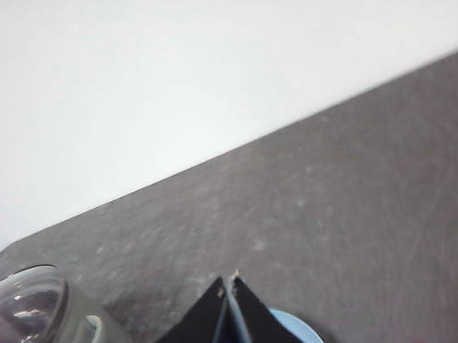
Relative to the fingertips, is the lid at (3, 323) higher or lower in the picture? lower
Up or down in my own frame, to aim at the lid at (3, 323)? down
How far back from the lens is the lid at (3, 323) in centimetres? 47.7 cm
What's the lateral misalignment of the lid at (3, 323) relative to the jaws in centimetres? left by 26.6 cm
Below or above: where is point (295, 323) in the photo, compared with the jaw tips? below
